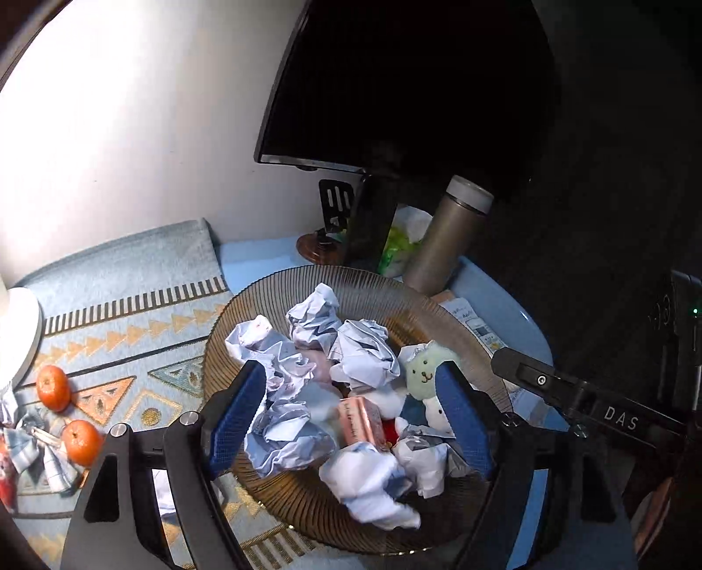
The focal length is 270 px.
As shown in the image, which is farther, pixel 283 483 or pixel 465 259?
pixel 465 259

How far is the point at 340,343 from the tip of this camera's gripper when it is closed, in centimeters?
9.1

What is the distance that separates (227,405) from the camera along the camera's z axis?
0.254ft

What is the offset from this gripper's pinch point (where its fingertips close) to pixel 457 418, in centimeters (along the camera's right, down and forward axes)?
(4.1, 1.2, -4.5)

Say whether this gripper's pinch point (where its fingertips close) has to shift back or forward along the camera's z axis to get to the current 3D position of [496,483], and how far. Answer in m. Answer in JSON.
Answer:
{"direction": "back", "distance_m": 0.085}

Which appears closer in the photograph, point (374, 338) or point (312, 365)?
point (312, 365)

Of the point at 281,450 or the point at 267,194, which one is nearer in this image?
the point at 281,450

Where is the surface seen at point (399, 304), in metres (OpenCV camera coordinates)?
(0.063, 0.015, 0.322)

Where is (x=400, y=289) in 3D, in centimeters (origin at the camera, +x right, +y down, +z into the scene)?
(6.3, -0.4, 31.3)

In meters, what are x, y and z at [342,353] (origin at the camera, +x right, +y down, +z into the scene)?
(-0.004, 0.050, 0.215)

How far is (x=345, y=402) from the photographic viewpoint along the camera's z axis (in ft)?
0.62

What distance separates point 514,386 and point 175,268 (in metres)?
0.48

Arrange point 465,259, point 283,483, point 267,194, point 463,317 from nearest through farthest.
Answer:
1. point 283,483
2. point 267,194
3. point 463,317
4. point 465,259

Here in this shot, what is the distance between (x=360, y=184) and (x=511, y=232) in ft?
1.17

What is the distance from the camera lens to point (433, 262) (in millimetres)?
403

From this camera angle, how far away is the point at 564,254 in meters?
0.40

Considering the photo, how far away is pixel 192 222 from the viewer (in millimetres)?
319

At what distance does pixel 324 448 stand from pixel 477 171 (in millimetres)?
496

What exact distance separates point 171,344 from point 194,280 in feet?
0.34

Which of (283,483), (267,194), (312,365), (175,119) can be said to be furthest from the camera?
(267,194)

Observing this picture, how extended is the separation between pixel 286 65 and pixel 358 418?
0.977ft

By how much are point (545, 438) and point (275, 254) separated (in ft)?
1.32

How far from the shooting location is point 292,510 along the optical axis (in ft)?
0.38

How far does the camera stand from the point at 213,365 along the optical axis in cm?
15.6

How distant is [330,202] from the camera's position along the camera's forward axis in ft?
1.31

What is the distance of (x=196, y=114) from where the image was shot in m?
0.23

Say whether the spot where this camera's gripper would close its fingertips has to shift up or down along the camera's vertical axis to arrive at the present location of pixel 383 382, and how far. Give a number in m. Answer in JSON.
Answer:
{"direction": "down", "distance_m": 0.038}
